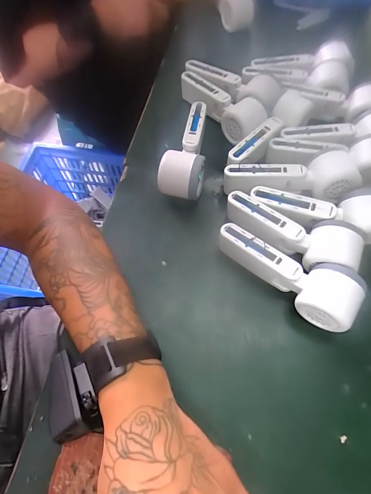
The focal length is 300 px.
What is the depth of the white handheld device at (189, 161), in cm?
42.7
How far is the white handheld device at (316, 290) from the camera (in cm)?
33.5
